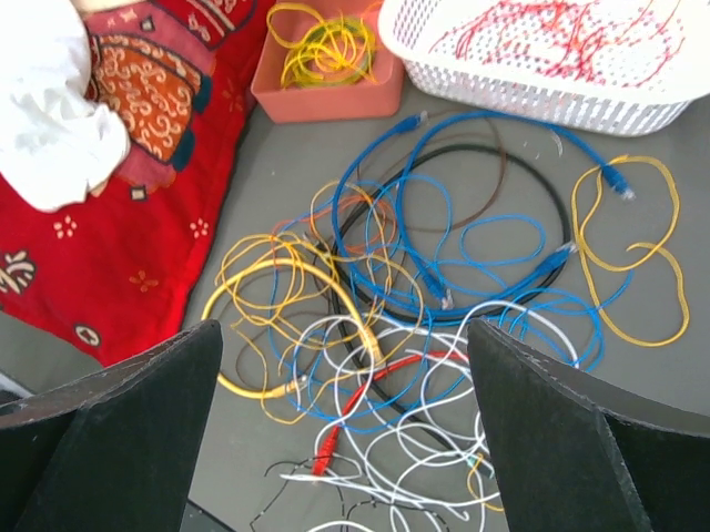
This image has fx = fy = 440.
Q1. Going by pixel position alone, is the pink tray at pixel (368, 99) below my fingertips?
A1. No

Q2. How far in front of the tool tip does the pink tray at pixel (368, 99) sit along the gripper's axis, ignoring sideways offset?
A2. ~41.3cm

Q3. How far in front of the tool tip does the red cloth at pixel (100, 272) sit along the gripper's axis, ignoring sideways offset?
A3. ~22.8cm

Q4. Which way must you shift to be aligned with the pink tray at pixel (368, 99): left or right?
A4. Right

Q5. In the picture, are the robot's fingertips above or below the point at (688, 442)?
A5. Above

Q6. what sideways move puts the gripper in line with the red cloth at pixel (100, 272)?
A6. 28.0cm to the left

